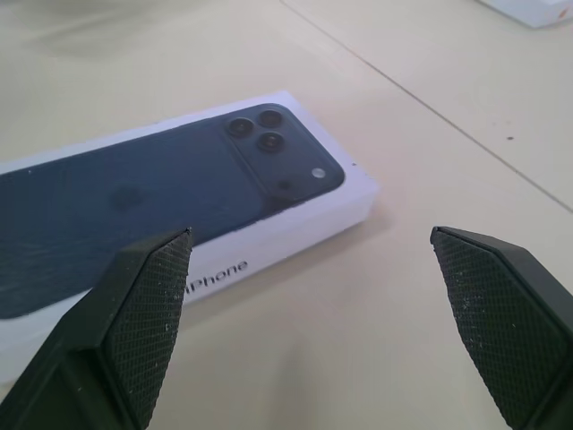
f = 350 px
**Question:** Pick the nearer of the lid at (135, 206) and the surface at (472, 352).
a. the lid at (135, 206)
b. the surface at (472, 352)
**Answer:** b

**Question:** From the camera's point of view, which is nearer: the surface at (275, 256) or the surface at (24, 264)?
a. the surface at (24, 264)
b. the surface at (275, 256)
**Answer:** a

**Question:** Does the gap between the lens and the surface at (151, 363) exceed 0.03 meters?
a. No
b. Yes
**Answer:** b

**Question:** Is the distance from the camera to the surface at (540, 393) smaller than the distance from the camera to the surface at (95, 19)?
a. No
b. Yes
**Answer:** b

